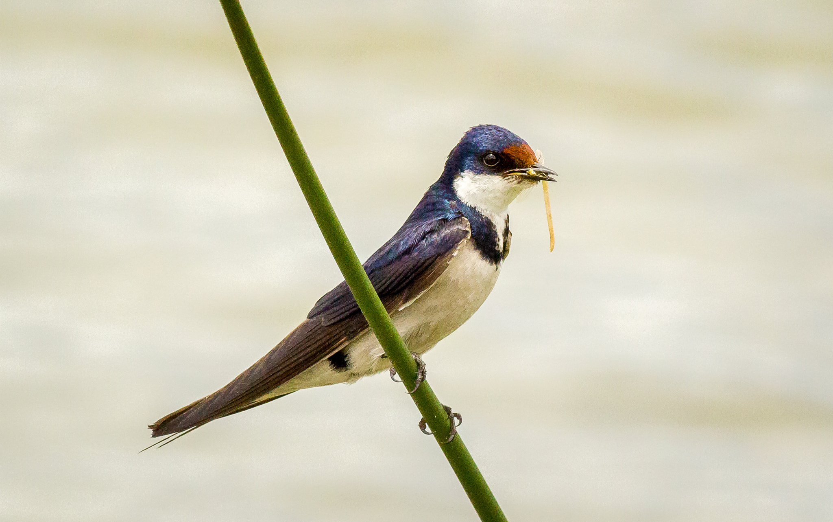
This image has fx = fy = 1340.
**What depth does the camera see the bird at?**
42.2 centimetres

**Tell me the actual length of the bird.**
14.7 centimetres

